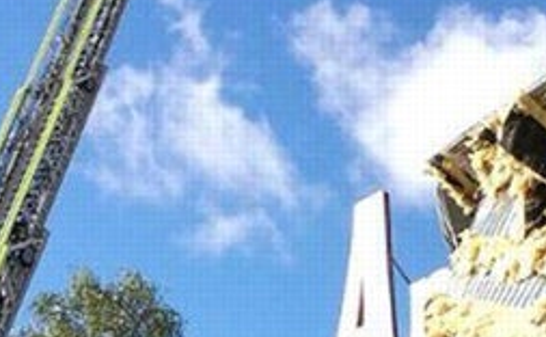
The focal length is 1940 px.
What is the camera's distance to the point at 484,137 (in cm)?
2755

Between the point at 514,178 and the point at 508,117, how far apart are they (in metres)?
1.16

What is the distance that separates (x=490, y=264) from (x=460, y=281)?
613 mm

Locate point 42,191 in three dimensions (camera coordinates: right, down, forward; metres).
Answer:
(-2.63, 0.26, 22.24)

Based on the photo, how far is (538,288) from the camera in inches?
1001

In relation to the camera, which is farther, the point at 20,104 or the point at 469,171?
the point at 469,171

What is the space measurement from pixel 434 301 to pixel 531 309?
2269mm

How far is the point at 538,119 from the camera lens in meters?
25.7

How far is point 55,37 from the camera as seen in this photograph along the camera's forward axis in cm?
2307

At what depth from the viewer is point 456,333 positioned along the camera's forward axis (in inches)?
1041

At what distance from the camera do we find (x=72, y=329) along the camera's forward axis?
30210 millimetres

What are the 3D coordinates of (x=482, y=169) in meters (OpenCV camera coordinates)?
(3.01, 0.02, 27.82)

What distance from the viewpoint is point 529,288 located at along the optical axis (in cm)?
2563

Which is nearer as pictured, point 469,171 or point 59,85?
point 59,85

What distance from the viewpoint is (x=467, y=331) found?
26.2 metres

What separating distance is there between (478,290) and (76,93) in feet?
22.7

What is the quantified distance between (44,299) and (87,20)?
8450 mm

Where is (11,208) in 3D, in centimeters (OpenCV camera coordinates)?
(-293, 45, 2192)

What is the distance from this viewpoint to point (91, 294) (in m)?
30.5

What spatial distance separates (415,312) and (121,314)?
466cm
